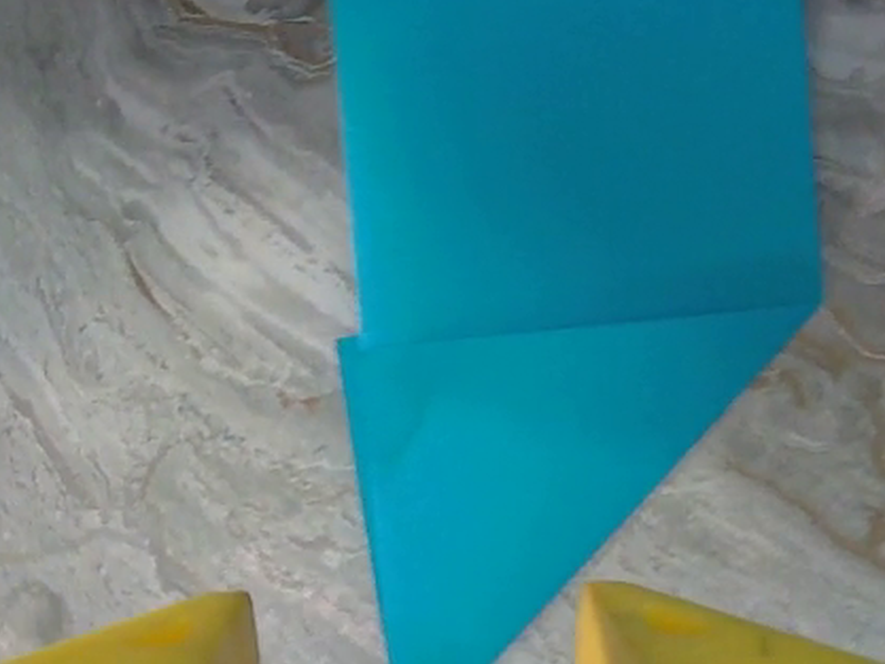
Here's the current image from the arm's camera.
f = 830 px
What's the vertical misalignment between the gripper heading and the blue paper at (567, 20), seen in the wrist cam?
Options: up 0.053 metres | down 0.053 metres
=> up 0.053 metres
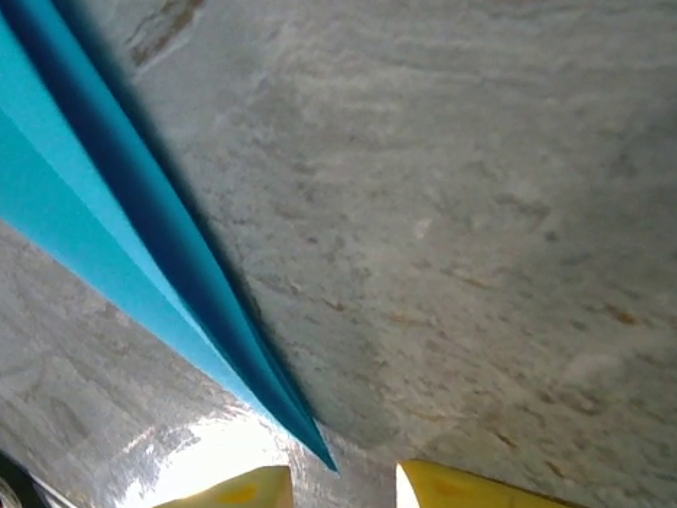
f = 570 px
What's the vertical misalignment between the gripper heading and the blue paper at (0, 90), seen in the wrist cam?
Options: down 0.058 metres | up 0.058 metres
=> up 0.058 metres
